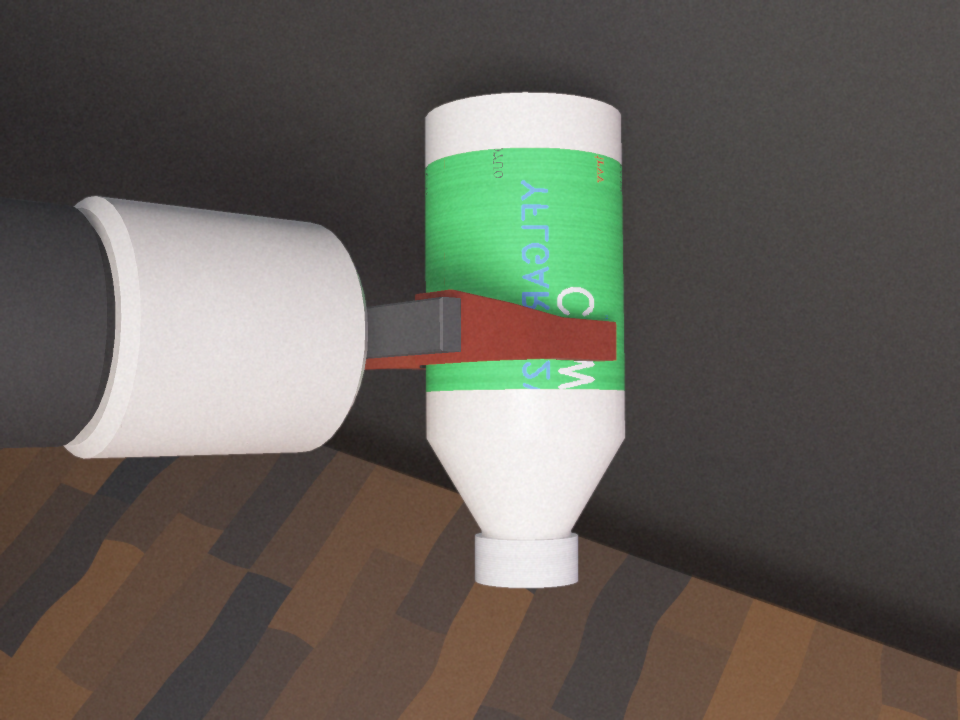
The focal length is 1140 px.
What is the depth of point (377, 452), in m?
0.701
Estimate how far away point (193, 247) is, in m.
0.241
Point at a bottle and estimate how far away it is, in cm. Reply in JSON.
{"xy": [548, 253], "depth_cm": 30.7}
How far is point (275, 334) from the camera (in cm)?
24.7
